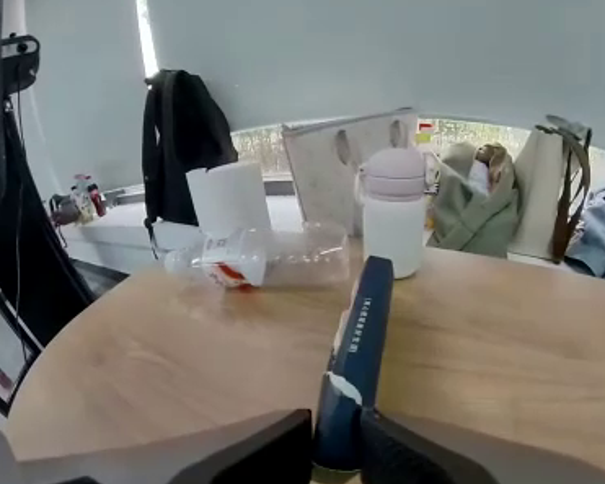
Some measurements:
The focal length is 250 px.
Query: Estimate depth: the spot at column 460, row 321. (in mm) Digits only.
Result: 192
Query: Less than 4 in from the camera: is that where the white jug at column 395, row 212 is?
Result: No.
